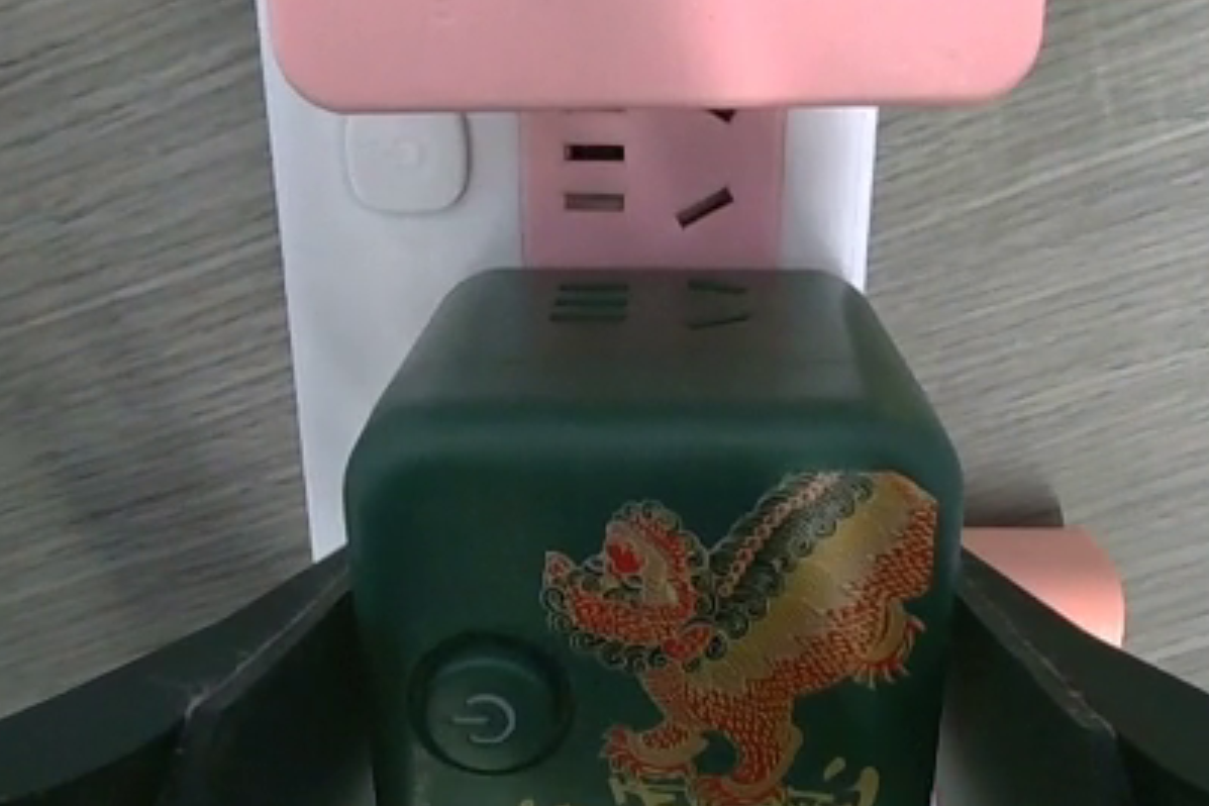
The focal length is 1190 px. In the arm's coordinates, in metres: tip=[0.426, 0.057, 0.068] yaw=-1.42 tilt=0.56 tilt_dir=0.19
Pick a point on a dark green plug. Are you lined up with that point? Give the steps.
Dark green plug: pixel (649, 580)
Where the gripper would land: (654, 569)
Gap right in the image ~ 0.002 m
Gap up in the image ~ 0.017 m
Image right, in the arm's axes = (cos(yaw), sin(yaw)) = (cos(-1.42), sin(-1.42)) = (0.150, -0.989)
Image up, in the arm's axes = (-sin(yaw), cos(yaw)) = (0.989, 0.150)
Move = gap right * image right + gap up * image up = 0.002 * (0.150, -0.989) + 0.017 * (0.989, 0.150) = (0.017, 0.001) m
Target = tip + move = (0.426, 0.057) + (0.017, 0.001) = (0.443, 0.058) m
Length of the move = sqrt(0.017**2 + 0.001**2) = 0.017 m
Lined up (within 0.02 m)? 0.017 < 0.02, so yes
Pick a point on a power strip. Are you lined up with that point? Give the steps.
Power strip: pixel (313, 307)
Where the gripper would land: (654, 569)
Gap right in the image ~ -0.046 m
Gap up in the image ~ 0.028 m
Image right, in the arm's axes = (cos(yaw), sin(yaw)) = (cos(-1.42), sin(-1.42)) = (0.150, -0.989)
Image up, in the arm's axes = (-sin(yaw), cos(yaw)) = (0.989, 0.150)
Move = gap right * image right + gap up * image up = -0.046 * (0.150, -0.989) + 0.028 * (0.989, 0.150) = (0.021, 0.050) m
Target = tip + move = (0.426, 0.057) + (0.021, 0.050) = (0.447, 0.107) m
Length of the move = sqrt(0.021**2 + 0.050**2) = 0.054 m
Lined up (within 0.02 m)? 0.054 >= 0.02, so no
